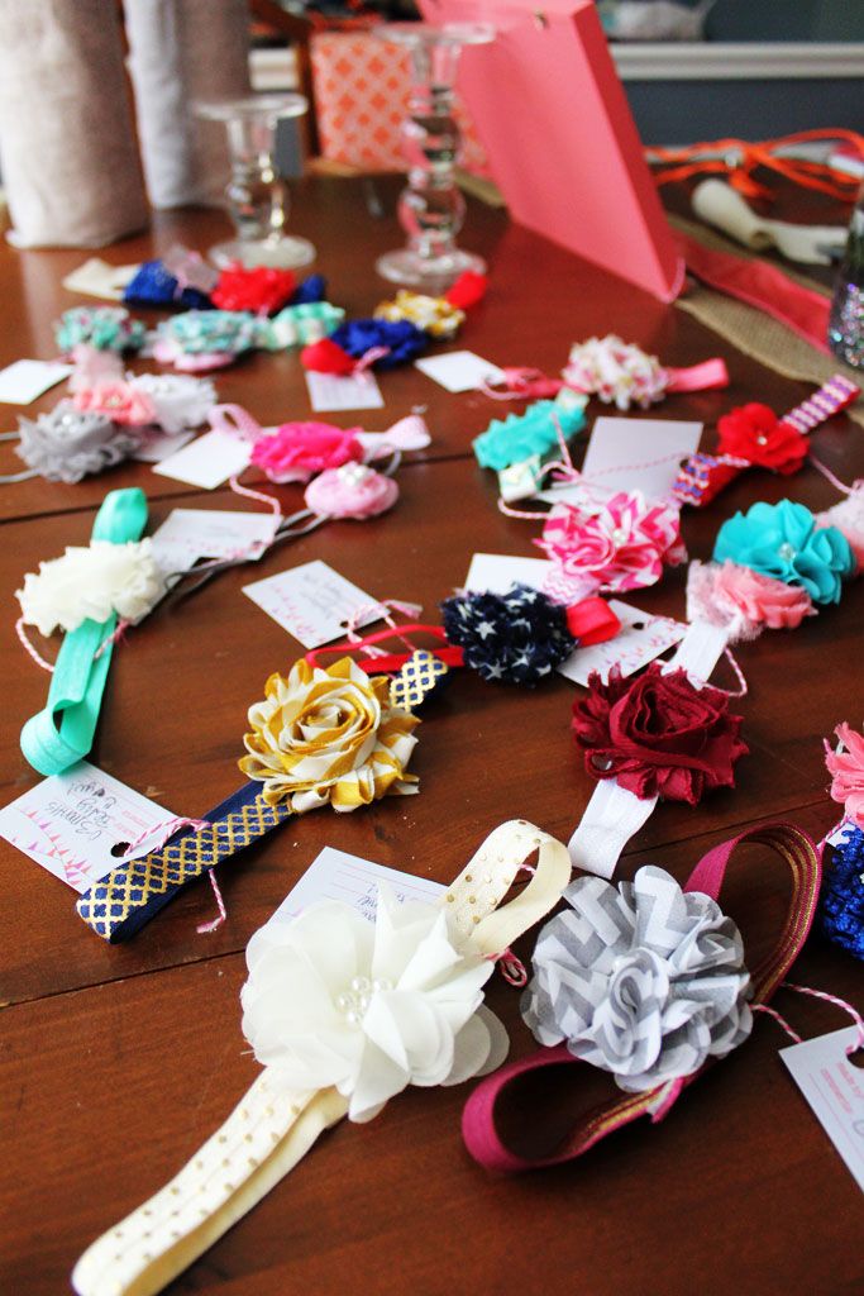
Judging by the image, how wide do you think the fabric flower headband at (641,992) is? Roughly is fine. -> 7 cm
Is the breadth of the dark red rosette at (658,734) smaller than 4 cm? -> no
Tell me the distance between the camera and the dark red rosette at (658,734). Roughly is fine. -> 58 cm
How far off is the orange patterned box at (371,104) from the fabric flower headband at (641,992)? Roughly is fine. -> 116 cm
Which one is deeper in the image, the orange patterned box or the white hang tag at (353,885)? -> the orange patterned box
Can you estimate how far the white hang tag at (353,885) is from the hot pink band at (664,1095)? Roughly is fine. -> 13 cm
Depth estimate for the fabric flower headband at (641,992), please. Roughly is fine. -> 49 cm
